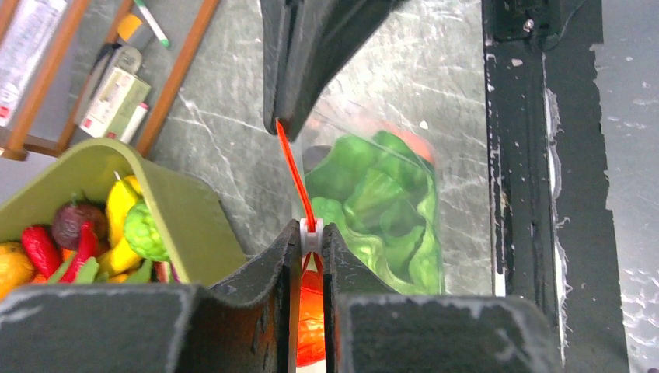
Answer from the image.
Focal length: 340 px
[request] Of point (126,137) and point (558,27), which lies nearer to the camera?
[reply] point (558,27)
[request] Is point (530,192) or point (260,96) the nearer one?
[reply] point (530,192)
[request] If you stretched a string from point (120,121) straight to point (139,351), how long would it be? I need it in mm. Just the number.
[reply] 582
[request] Tell me the distance from the camera to point (136,186). I need it in mm. Just the number.
[reply] 403
[request] From where this photo was taken, how far away is point (120,121)? I need it in mm. Just the number.
[reply] 513
